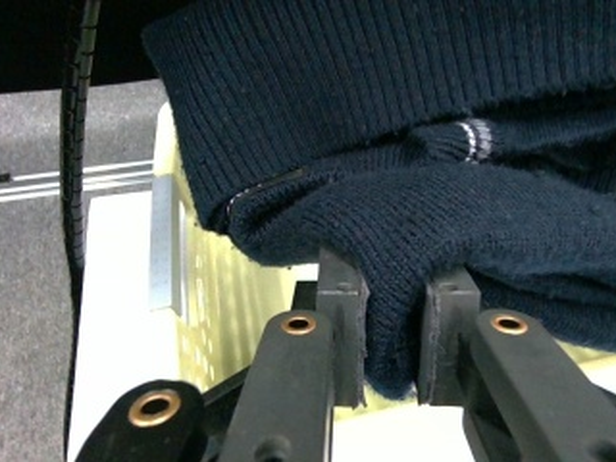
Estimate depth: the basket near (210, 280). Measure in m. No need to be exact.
0.28

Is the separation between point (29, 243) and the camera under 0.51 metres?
No.

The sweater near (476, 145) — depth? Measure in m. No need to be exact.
0.12

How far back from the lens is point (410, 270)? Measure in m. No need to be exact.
0.08

